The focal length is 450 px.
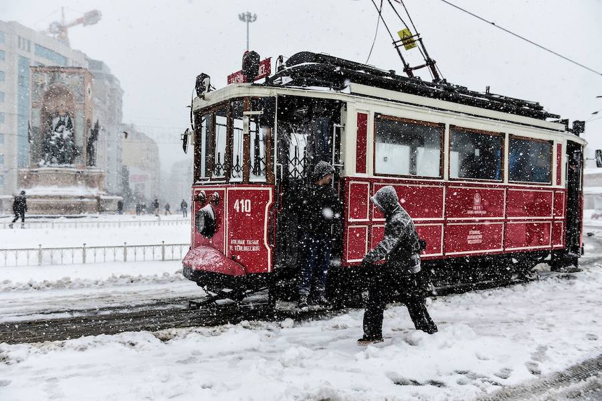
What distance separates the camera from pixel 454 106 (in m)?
7.96

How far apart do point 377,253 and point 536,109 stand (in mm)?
7146

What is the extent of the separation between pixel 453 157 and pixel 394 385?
4.95 meters

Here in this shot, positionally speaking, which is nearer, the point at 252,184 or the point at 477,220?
the point at 252,184

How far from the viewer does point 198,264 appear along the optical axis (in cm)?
649

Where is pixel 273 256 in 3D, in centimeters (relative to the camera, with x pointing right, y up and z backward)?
(-38, -77, -630)

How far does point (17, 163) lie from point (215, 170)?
216ft

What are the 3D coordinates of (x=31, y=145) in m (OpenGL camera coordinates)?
(-16.79, 3.42, -28.16)

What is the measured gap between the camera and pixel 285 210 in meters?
6.57

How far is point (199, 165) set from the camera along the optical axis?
7238mm

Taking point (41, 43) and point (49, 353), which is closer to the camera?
point (49, 353)

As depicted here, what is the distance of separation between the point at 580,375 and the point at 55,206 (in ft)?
92.9

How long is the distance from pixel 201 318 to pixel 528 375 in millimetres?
4005

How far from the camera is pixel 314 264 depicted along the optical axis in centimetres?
637

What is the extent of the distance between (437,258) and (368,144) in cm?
243

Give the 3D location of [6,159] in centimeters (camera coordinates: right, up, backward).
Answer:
(-3939, 545, -6038)

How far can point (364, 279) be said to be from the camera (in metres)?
7.10

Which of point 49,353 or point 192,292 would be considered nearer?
point 49,353

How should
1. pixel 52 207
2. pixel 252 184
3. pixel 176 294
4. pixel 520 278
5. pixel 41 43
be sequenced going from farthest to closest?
pixel 41 43, pixel 52 207, pixel 520 278, pixel 176 294, pixel 252 184

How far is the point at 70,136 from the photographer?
28562 millimetres

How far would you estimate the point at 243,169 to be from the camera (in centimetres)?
635

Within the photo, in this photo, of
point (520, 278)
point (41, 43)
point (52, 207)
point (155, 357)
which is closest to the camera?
point (155, 357)

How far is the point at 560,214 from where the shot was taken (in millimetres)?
9961
